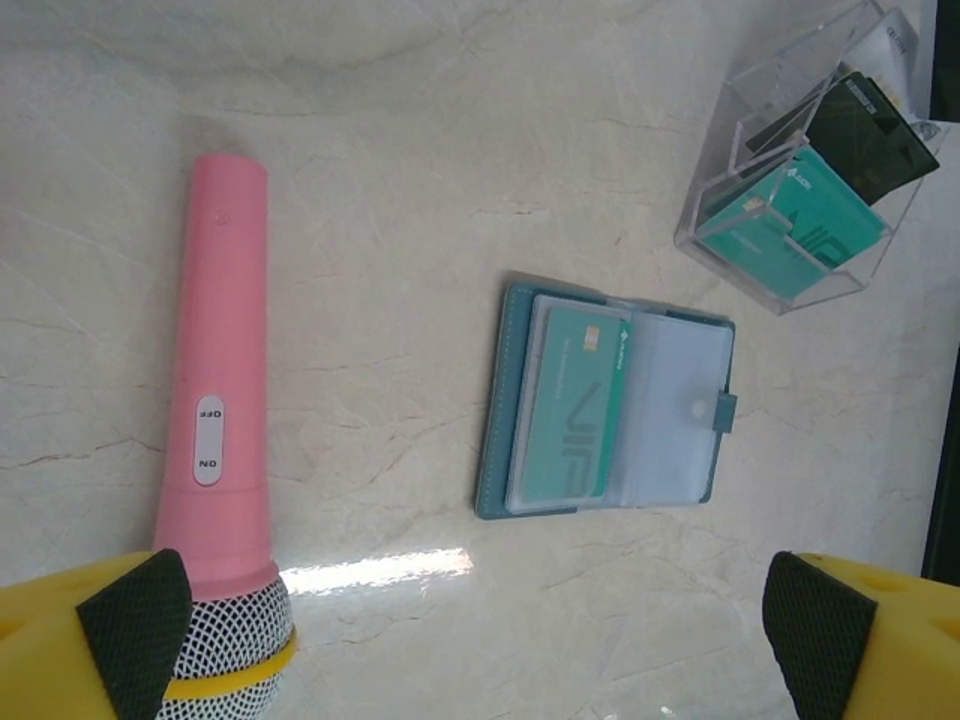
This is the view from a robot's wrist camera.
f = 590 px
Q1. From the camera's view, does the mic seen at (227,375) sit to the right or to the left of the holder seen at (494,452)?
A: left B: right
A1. A

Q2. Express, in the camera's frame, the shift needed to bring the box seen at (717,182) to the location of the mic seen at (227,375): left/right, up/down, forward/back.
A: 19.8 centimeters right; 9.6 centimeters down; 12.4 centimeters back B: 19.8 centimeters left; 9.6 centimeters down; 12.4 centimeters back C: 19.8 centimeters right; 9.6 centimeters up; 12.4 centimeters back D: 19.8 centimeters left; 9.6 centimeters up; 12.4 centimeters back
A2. B

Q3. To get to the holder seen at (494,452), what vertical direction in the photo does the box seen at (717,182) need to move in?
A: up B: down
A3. B

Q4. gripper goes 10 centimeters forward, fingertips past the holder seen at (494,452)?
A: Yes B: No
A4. B

